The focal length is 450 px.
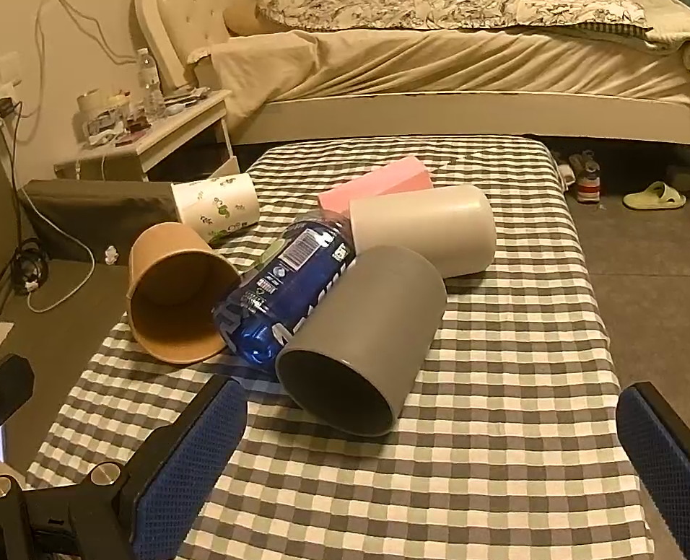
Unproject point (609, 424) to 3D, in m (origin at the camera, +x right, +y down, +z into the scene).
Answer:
(0.146, 0.086, 0.211)

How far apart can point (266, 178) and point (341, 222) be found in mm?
266

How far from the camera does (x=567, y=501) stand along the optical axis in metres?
0.185

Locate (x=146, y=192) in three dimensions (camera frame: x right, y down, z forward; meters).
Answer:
(-0.393, -0.161, 0.798)

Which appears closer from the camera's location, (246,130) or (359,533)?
(359,533)

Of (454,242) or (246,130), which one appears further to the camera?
(246,130)

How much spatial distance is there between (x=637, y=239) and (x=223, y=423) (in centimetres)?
135.8

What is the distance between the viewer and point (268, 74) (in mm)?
1341

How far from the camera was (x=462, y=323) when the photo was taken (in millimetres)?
302

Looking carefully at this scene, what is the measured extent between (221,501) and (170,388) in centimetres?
10.2

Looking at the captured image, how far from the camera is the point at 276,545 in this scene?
0.199 metres

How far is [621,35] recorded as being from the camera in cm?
94.4

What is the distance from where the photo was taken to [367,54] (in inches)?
48.20

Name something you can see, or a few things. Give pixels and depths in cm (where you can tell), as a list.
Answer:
- light grey cup (428, 224): 29.9 cm
- dark grey cup (362, 338): 21.7 cm
- checked table (435, 488): 21.1 cm
- bed (470, 71): 115.8 cm
- pink box (376, 185)
- blue bottle (289, 286): 27.1 cm

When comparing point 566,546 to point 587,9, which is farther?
point 587,9

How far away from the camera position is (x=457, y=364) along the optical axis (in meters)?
0.274

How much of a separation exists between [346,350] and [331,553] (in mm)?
105

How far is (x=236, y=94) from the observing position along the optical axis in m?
1.383
